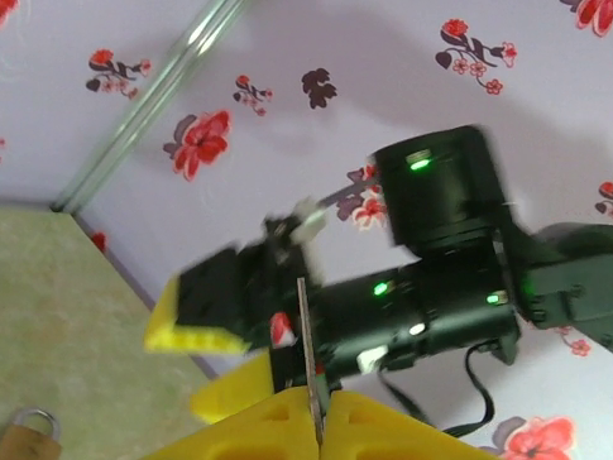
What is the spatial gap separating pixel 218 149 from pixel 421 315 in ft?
1.737

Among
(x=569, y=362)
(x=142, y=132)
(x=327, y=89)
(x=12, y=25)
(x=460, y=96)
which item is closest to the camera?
(x=12, y=25)

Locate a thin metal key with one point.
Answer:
(309,354)

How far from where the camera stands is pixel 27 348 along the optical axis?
1.624 feet

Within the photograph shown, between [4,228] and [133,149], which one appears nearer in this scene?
[4,228]

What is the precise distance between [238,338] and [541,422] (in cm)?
51.8

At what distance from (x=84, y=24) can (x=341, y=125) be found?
343 mm

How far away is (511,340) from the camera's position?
0.283 meters

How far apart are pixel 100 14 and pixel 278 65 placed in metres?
0.239

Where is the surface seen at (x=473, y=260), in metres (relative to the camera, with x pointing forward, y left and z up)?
(0.282, -0.096, -0.018)

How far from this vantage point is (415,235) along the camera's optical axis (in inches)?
11.22

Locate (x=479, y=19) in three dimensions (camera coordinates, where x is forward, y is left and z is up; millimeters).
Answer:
(642, -226, 275)

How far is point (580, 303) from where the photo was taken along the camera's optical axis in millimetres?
244

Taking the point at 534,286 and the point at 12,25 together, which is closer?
the point at 534,286

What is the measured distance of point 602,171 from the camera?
59.6cm

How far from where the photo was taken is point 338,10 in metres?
0.692

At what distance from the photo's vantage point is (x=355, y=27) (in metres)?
0.685

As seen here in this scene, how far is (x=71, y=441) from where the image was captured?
44.5cm
